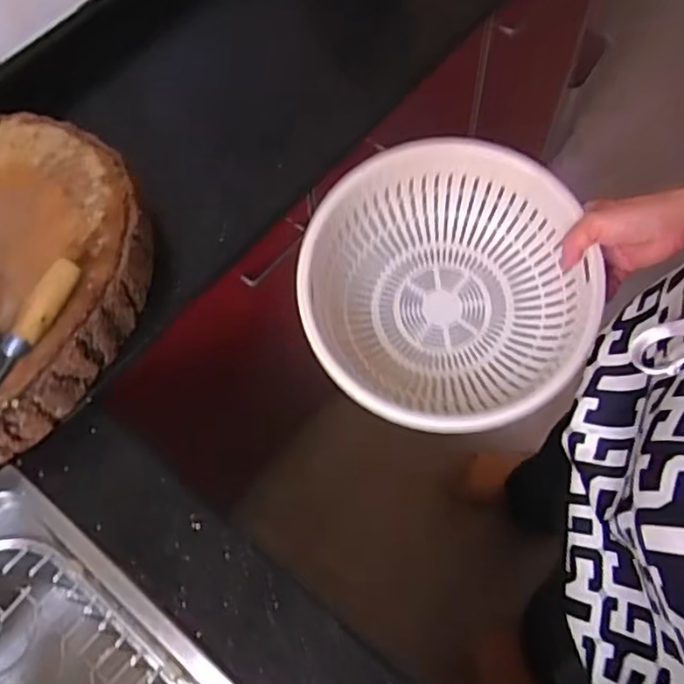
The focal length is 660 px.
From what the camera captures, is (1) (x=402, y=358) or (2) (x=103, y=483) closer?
(2) (x=103, y=483)

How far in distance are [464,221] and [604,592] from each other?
1.356 ft

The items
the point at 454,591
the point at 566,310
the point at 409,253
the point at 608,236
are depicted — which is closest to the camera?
the point at 608,236

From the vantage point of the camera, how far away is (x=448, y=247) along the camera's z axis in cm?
70.5

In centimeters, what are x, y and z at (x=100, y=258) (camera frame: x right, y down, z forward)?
(-22.8, -7.9, 61.9)

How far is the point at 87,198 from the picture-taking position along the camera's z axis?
64.9cm

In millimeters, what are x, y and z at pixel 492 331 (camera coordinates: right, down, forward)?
(156, -11, 678)

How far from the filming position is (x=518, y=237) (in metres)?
0.682

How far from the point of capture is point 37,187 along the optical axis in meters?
0.656

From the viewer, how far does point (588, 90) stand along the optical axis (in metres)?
1.752

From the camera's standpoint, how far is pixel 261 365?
4.942 feet

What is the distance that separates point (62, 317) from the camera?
1.925 ft

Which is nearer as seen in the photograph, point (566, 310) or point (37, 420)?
point (37, 420)

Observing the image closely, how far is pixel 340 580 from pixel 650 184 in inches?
52.88

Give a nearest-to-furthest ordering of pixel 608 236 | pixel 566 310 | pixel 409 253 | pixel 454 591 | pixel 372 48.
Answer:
pixel 608 236, pixel 566 310, pixel 409 253, pixel 372 48, pixel 454 591

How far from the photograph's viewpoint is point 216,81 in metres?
0.986

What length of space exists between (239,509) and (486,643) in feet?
1.995

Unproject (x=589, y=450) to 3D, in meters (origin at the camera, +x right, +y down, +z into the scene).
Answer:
(0.147, 0.064, 0.390)

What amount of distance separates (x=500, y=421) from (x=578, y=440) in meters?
0.162

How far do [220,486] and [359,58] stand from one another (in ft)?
3.023

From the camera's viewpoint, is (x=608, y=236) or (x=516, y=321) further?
(x=516, y=321)

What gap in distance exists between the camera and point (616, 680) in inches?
13.75

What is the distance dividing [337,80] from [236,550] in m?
0.764
